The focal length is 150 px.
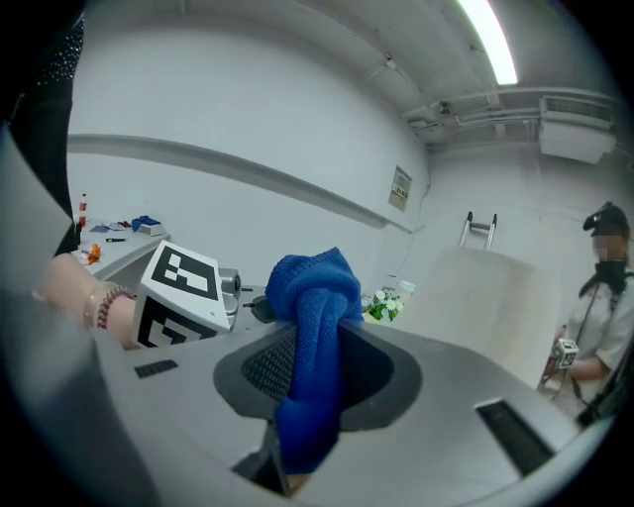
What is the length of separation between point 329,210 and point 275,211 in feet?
1.905

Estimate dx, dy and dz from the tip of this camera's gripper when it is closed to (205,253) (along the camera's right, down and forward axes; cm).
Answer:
(-100.6, -1.7, 102.8)

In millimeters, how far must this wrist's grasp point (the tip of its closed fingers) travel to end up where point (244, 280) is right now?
1472

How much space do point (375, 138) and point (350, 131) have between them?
0.391 m

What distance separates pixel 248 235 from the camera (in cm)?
128.2

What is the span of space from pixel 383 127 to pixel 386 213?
1127mm

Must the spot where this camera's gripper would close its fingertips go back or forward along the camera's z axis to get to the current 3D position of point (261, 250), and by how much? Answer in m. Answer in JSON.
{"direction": "forward", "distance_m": 1.263}

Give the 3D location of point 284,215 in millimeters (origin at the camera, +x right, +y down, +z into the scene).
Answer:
(-342, -323, 1398)

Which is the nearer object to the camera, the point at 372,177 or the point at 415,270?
the point at 372,177

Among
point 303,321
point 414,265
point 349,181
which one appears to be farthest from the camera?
point 414,265

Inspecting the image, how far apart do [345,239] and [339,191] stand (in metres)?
0.587

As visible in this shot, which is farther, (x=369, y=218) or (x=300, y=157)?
(x=369, y=218)

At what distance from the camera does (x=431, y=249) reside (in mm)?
2002

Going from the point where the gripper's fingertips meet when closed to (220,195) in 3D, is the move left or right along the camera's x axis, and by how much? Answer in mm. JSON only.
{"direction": "left", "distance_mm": 838}

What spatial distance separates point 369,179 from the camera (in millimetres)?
1584

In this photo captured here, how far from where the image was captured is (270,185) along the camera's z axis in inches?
49.95

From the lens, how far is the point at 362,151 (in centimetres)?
145.1

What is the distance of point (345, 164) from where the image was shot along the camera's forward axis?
1.405 meters

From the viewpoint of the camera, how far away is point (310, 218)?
1.530 meters

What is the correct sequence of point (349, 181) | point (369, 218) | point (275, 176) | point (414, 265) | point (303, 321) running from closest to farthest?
point (303, 321), point (275, 176), point (349, 181), point (369, 218), point (414, 265)

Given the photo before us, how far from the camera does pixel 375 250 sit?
208.3cm

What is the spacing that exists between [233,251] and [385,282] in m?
2.223

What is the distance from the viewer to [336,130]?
1.260 meters

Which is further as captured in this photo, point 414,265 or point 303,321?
point 414,265

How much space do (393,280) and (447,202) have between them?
154.2 centimetres

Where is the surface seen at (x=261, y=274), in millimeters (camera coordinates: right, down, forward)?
(-591, 258, 1423)

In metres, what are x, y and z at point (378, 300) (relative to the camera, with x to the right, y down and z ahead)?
(0.212, 0.187, 0.507)
